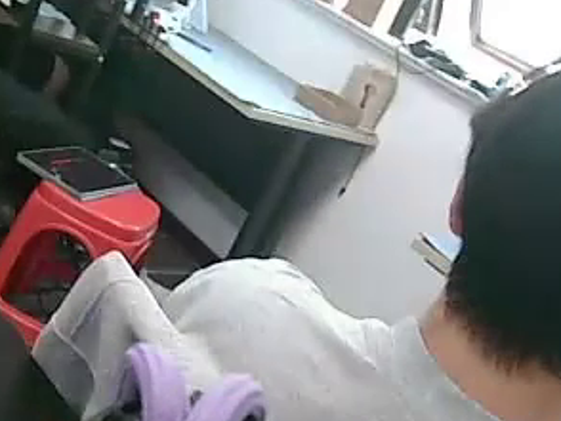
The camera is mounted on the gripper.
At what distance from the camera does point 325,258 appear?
291.8 cm from the camera.

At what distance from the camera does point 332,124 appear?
263.3 cm from the camera.

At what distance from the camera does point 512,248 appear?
52.4 cm from the camera.

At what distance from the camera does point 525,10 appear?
255.7 cm from the camera.

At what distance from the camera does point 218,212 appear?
297.0 cm from the camera.

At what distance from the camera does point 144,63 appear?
299.4 cm from the camera.

